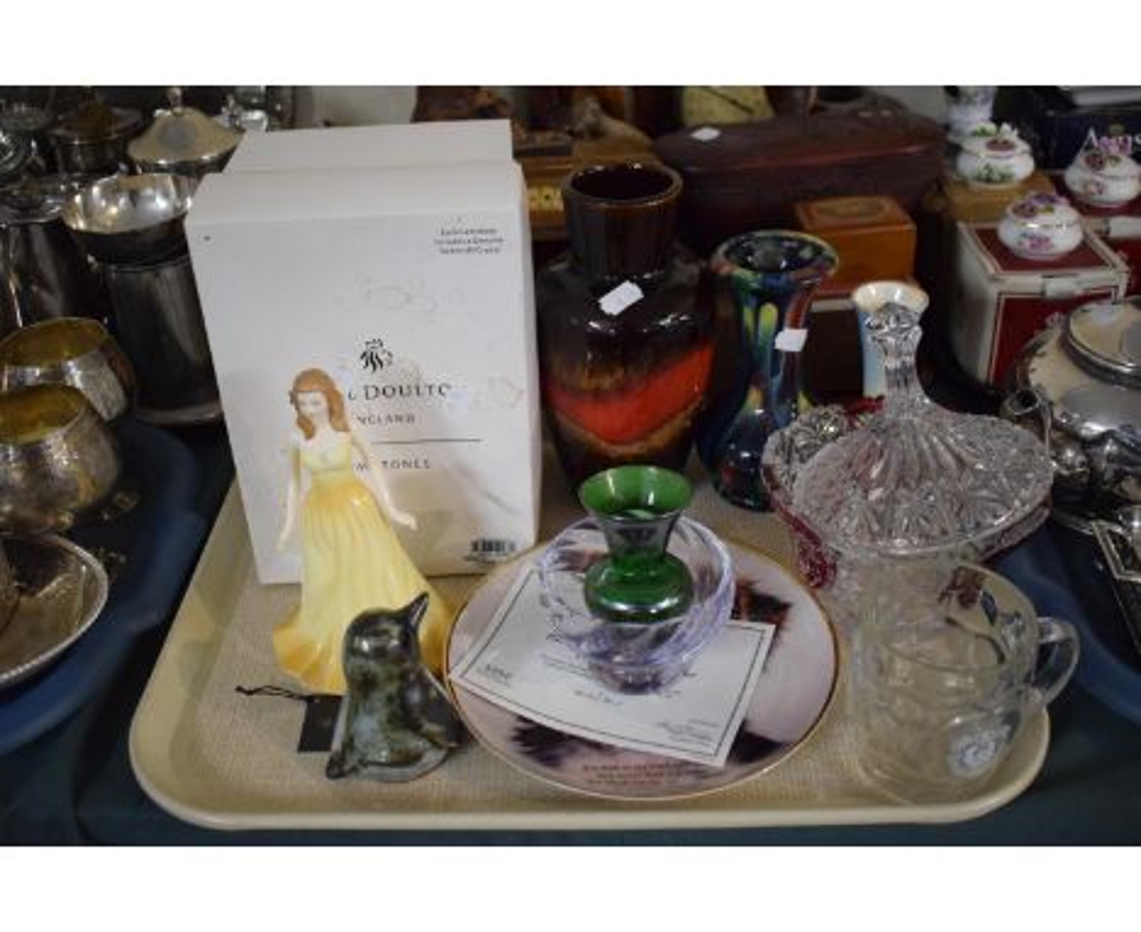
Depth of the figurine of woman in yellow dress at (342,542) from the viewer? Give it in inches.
40.2 in.

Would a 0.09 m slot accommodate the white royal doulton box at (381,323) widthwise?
No.

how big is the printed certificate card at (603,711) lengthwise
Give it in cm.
15.1 cm.

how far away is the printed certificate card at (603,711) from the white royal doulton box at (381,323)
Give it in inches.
9.3 in.

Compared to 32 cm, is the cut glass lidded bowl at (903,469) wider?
No.

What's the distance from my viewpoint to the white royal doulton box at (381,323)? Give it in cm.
102.7 cm.

